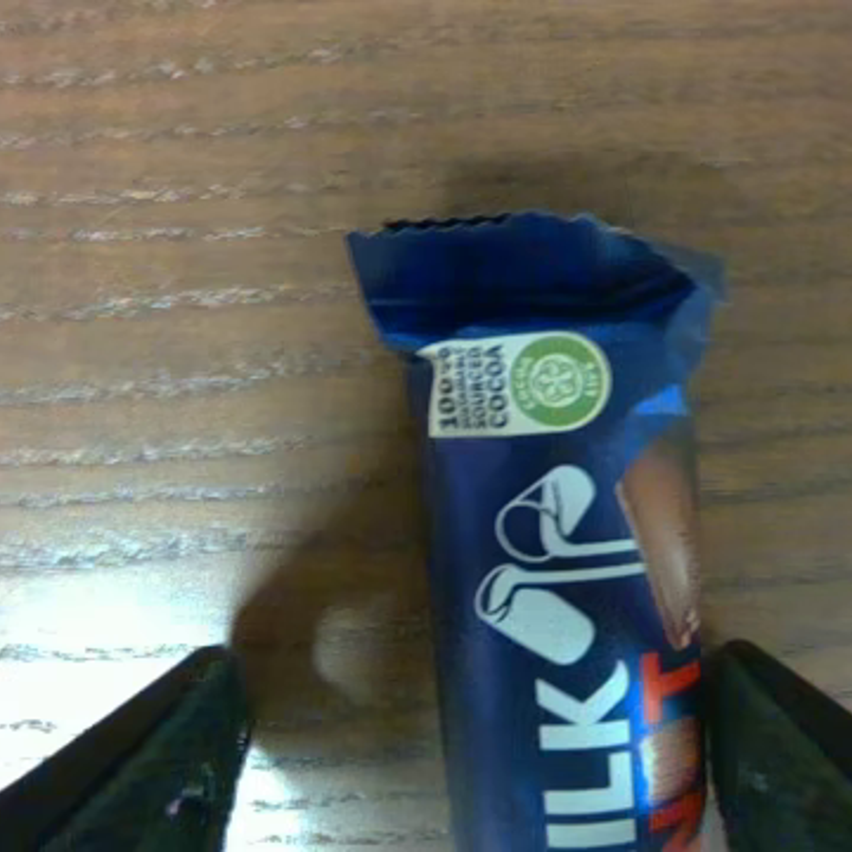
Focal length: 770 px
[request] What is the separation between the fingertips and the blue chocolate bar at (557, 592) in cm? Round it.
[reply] 3
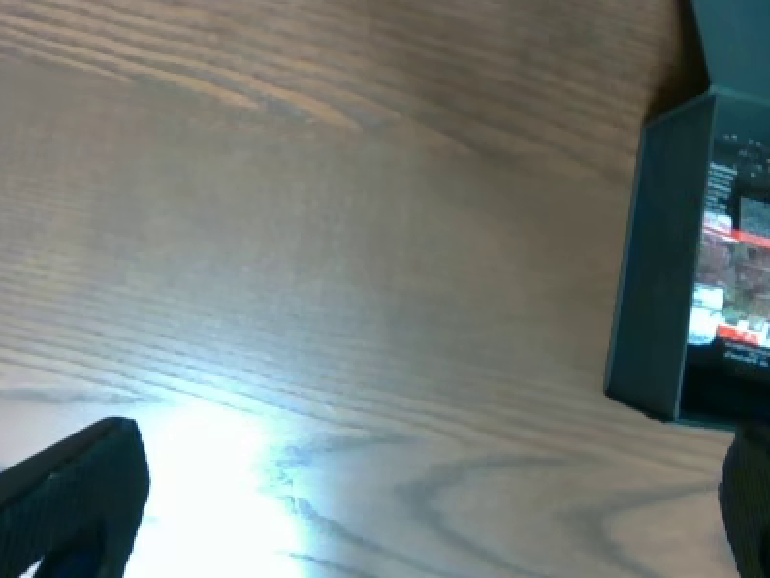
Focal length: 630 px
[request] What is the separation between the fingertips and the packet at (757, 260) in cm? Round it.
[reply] 38
